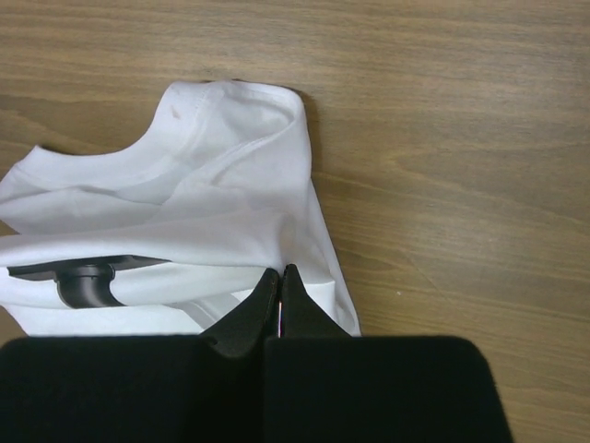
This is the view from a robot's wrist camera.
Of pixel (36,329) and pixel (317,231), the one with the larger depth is pixel (36,329).
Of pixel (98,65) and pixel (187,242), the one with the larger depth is pixel (98,65).
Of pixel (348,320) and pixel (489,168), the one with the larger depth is pixel (348,320).
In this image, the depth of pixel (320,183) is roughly 23.3 cm.
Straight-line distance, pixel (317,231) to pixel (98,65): 17.8 cm.
